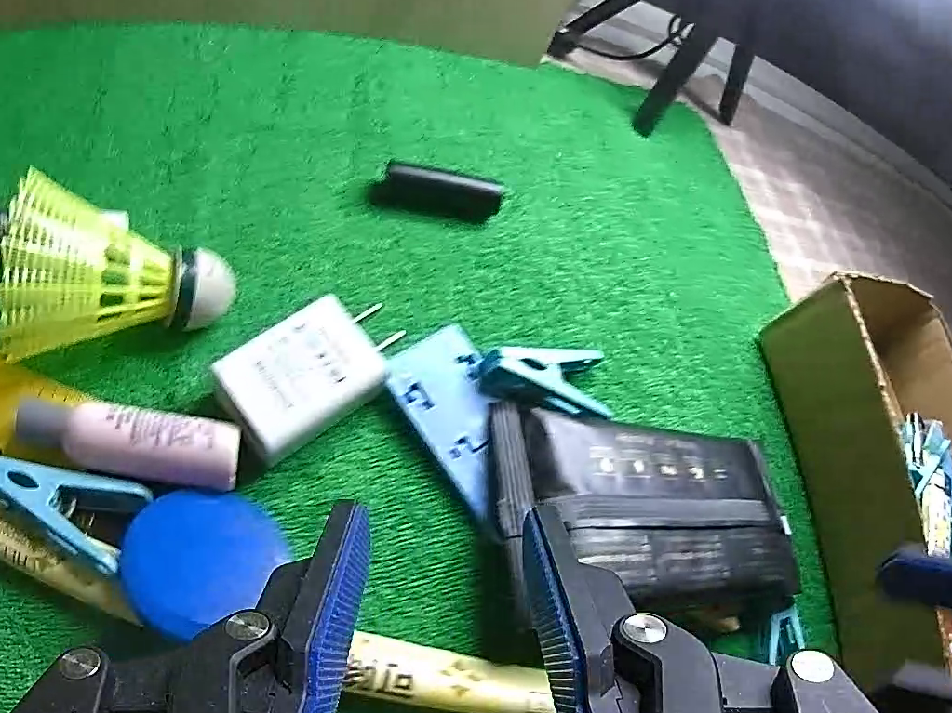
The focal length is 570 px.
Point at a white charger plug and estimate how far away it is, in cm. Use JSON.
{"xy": [300, 379], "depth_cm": 16.7}
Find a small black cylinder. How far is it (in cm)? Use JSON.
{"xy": [439, 191], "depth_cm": 23.4}
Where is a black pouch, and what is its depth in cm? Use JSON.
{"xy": [649, 505], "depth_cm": 18.8}
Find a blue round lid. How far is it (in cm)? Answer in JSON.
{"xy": [197, 561], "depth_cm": 13.7}
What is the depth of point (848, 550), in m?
0.22
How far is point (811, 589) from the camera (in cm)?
22.3
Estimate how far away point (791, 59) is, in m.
0.47
